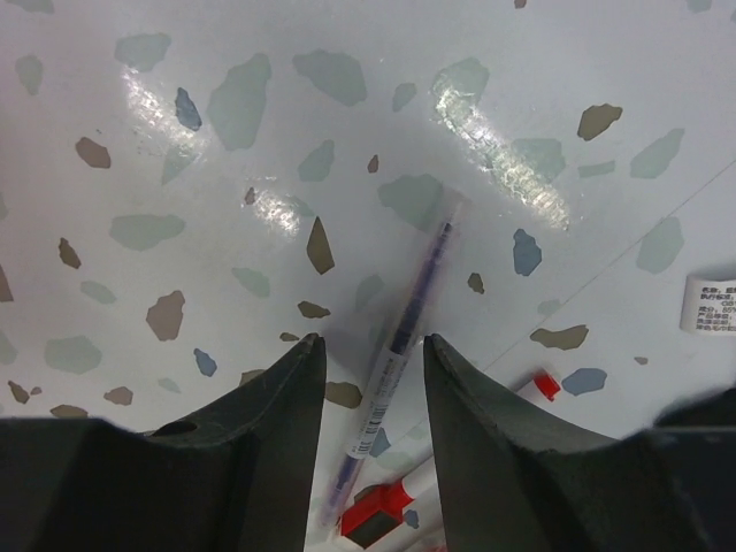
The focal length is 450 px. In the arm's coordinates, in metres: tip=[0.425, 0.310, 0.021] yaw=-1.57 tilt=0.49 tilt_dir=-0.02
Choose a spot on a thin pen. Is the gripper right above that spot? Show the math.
Thin pen: pixel (403, 334)
Where the gripper would land: (372, 329)
Error right in the picture ≈ 0.010 m
Error up in the picture ≈ -0.001 m
Picture right, in the arm's axes = (cos(yaw), sin(yaw)) = (cos(-1.57), sin(-1.57)) = (0.001, -1.000)
Picture up, in the arm's axes = (-sin(yaw), cos(yaw)) = (1.000, 0.001)
Move = error right * picture right + error up * picture up = 0.010 * (0.001, -1.000) + (-0.001) * (1.000, 0.001) = (-0.001, -0.010) m
New position = tip + move = (0.425, 0.310) + (-0.001, -0.010) = (0.424, 0.300) m
Distance to move = sqrt((-0.001)^2 + (-0.010)^2) = 0.010 m
Lined up (within 0.02 m)? 0.010 < 0.02, so yes
